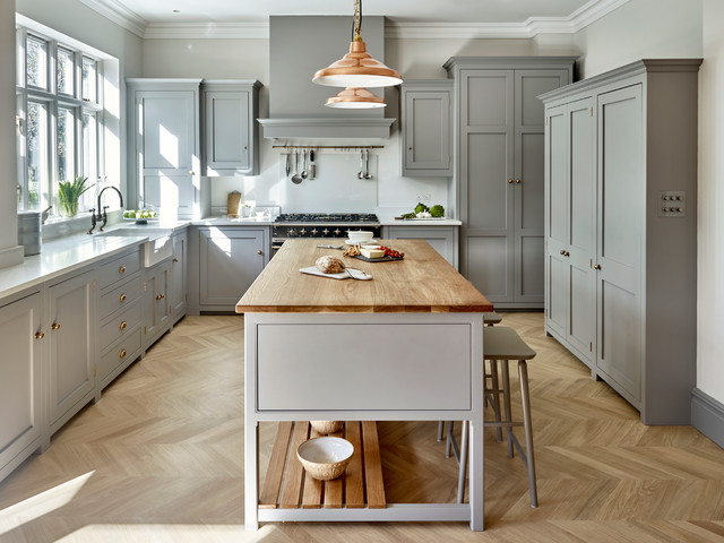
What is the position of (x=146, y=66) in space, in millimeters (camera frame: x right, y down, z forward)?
(-2264, -2157, 6352)

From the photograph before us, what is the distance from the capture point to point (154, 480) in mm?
2707

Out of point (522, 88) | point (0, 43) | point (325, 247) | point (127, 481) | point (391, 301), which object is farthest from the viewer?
point (522, 88)

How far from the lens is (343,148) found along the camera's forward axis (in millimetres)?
6457

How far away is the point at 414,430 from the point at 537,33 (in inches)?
183

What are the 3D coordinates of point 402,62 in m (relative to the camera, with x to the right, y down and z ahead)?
(0.42, -2.18, 6.33)

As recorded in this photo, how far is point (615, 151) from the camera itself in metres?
3.63

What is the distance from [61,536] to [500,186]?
489 cm

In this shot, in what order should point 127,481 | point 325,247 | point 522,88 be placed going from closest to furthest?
point 127,481 → point 325,247 → point 522,88

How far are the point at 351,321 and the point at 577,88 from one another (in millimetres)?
2861

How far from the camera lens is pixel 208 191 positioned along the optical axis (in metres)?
6.46

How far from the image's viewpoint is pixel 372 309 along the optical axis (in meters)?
2.17

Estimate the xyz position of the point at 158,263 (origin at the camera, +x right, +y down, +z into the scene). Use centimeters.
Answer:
(-167, -7, 497)

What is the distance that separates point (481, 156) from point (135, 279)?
11.4ft

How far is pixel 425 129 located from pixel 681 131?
3.17 m

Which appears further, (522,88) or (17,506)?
(522,88)

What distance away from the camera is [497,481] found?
2691 mm

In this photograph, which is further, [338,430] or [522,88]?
[522,88]

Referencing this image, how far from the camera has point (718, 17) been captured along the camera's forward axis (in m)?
3.00

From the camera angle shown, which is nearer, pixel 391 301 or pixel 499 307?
pixel 391 301

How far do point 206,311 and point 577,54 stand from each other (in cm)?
453

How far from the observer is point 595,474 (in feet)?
9.07

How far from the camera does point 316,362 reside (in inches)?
88.8
